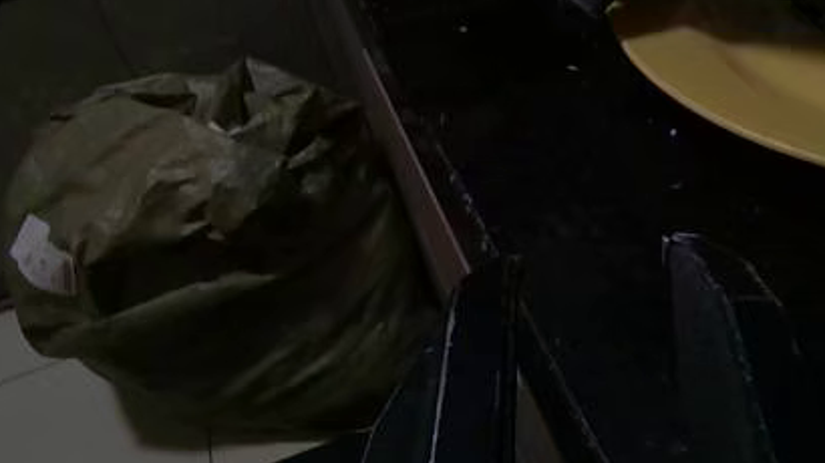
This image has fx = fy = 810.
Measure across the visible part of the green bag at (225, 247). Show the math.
Real span ≈ 45.9 cm
Opposite edges: (156, 400), (301, 81)
Span in the image = √((301 - 156)² + (400 - 81)²) = 350 px
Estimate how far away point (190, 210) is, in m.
0.93
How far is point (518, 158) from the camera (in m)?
0.24
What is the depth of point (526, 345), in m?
0.19
